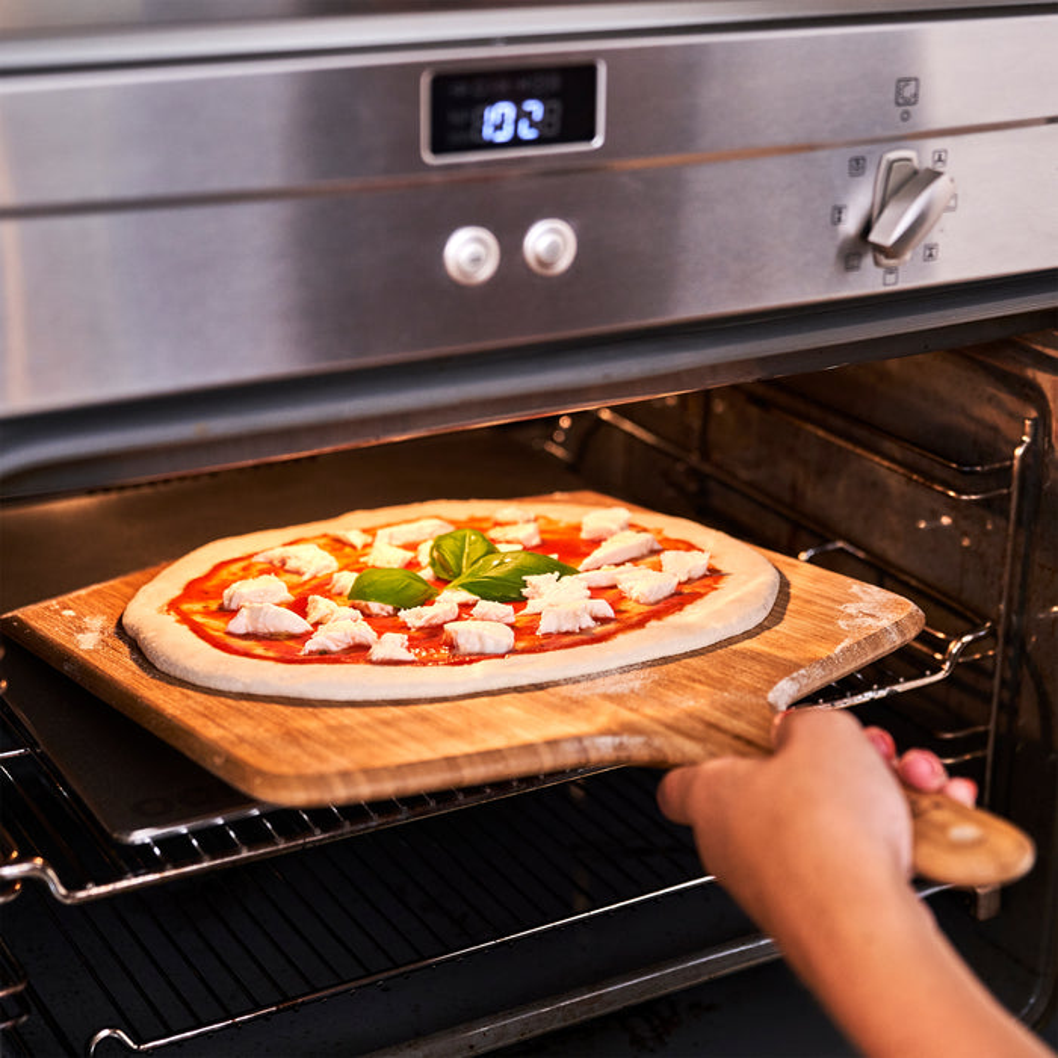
From the look of it, the pizza peel handle seen at 931,827 is 75.1 cm from the camera.
The camera sees the pizza crust at a depth of 87.5 cm.
The distance between the lens and the mozzarella cheese chunk seen at 621,549 is 100.2 cm.
In camera coordinates, the spot at 163,721 has a depth of 86.7 cm.
